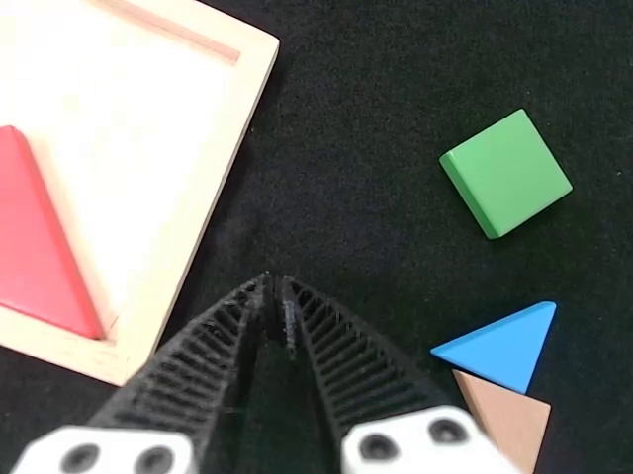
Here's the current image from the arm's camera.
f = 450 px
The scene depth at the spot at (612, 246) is 6.9 inches.
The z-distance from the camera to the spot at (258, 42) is 6.1 inches.
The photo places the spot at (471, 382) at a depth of 6.0 inches.
